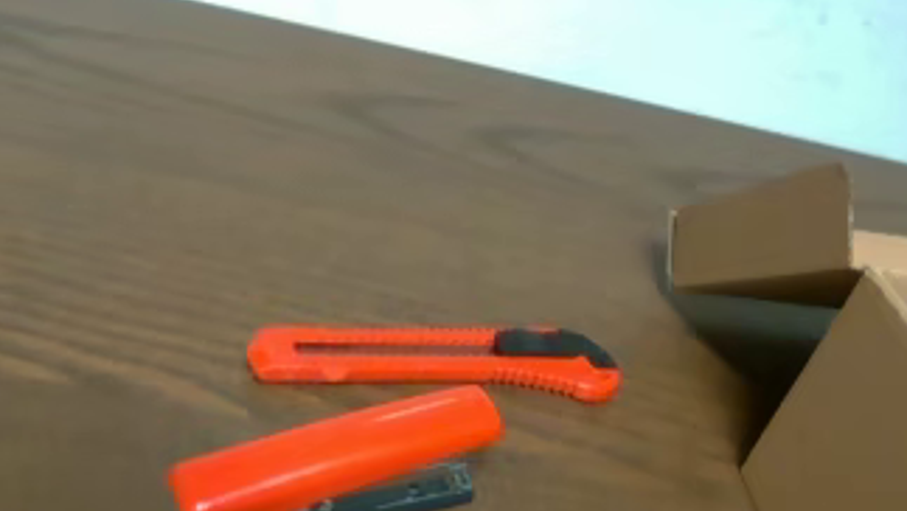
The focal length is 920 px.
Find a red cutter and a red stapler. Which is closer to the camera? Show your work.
Red cutter: pixel (548, 360), depth ≈ 36.2 cm
Red stapler: pixel (343, 475), depth ≈ 27.1 cm
Comparison: 27.1 < 36.2
Closer to the camera: red stapler
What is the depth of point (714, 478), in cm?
34.9
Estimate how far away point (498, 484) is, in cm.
32.2
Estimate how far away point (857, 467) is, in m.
0.284
